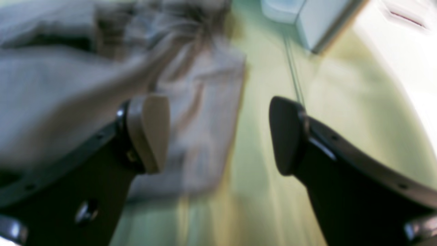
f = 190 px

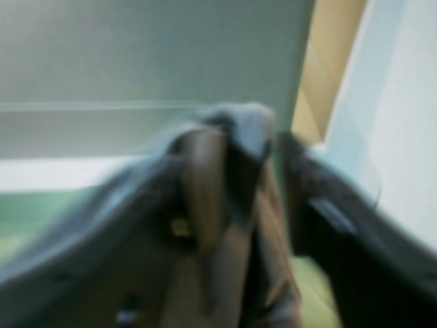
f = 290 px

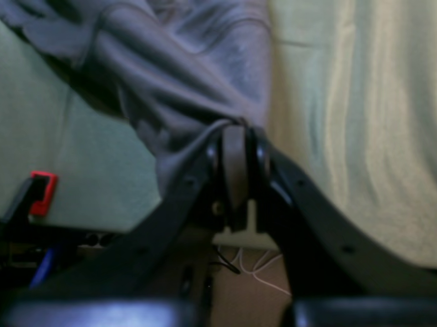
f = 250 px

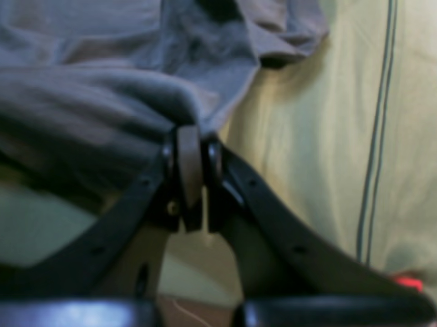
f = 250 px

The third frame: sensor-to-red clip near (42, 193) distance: 21.0 centimetres.
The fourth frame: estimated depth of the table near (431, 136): 23.2 centimetres.
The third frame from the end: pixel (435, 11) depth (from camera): 20.0 centimetres.
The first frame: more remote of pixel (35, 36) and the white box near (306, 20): The white box near (306, 20).
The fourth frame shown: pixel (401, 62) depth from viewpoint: 24.3 centimetres.
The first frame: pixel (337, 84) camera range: 27.9 centimetres.
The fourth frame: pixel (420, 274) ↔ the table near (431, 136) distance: 11.9 centimetres.
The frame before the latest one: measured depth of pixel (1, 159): 22.5 centimetres.
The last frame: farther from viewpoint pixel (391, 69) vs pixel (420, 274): Pixel (391, 69).
